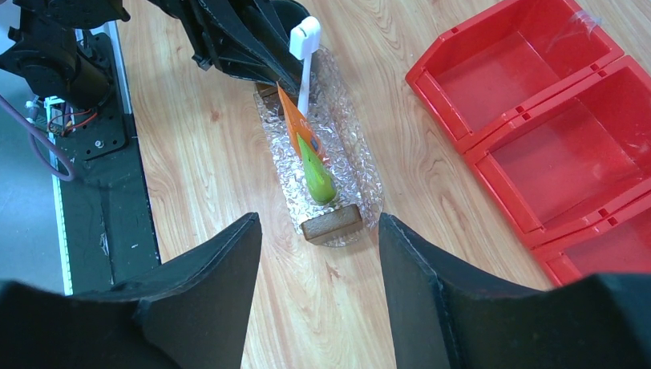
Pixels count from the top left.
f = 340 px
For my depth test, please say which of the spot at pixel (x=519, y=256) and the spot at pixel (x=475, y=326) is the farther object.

the spot at pixel (x=519, y=256)

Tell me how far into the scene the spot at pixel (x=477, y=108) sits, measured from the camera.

0.431 m

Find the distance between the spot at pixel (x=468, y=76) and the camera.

0.443 m

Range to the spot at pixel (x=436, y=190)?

0.416 m

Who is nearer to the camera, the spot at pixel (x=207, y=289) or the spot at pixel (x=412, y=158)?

the spot at pixel (x=207, y=289)

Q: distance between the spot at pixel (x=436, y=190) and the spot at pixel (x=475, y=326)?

0.377 m

